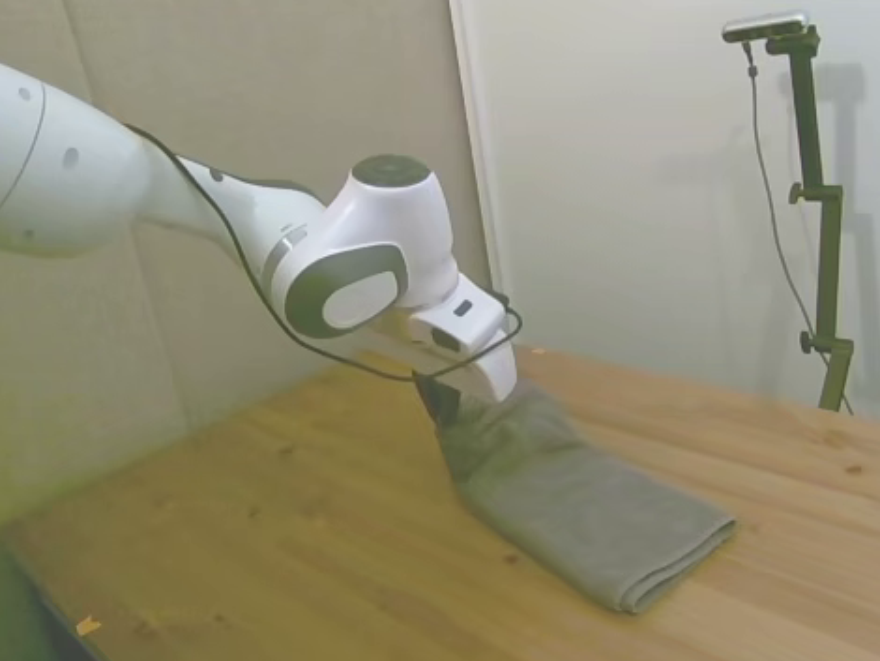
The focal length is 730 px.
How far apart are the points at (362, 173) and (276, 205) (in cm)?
9.6
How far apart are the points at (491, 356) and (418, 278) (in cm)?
10.9
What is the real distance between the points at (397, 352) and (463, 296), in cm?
12.5
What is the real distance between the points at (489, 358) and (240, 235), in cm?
25.9
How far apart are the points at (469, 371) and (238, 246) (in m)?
0.252
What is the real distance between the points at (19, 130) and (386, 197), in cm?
27.0
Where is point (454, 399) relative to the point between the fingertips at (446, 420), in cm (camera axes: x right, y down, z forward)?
1.2, -3.0, -2.7
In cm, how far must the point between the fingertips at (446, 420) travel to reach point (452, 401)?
4.2
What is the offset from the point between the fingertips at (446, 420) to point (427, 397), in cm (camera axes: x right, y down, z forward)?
-1.8, -3.2, -2.8
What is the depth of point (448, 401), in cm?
82.0
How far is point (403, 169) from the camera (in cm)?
65.1
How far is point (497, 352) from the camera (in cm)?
72.4
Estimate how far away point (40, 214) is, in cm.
43.9
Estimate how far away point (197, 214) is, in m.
0.631
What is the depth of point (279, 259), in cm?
62.3
